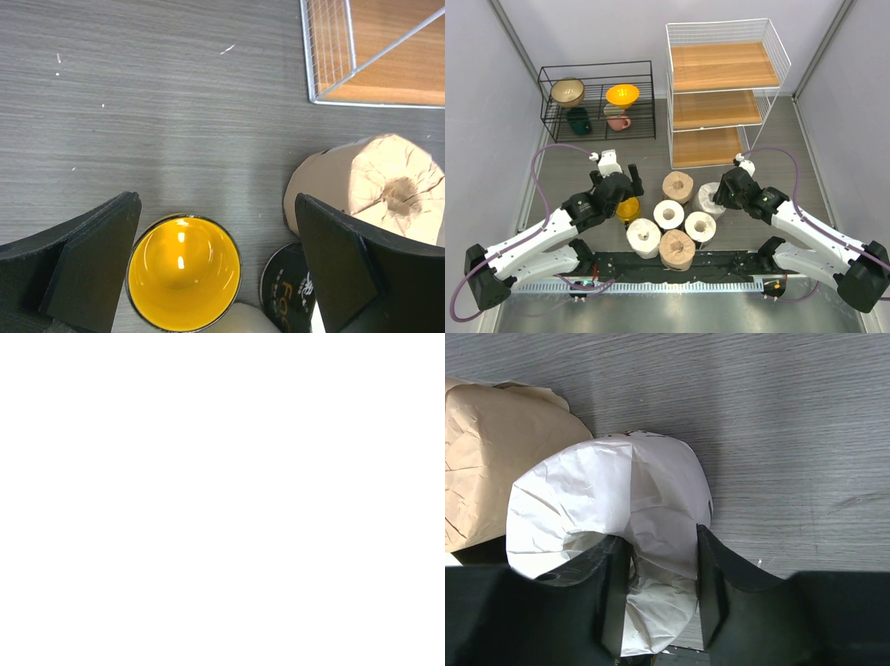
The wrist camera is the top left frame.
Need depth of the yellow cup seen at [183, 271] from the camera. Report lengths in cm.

around 27.6 centimeters

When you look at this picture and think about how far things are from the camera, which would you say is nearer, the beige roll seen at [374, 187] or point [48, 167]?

the beige roll seen at [374, 187]

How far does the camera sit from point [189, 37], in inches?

around 12.5 inches

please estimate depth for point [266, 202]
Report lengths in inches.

around 12.3 inches

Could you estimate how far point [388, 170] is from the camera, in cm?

around 22.2 centimeters

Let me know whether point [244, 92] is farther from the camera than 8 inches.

yes

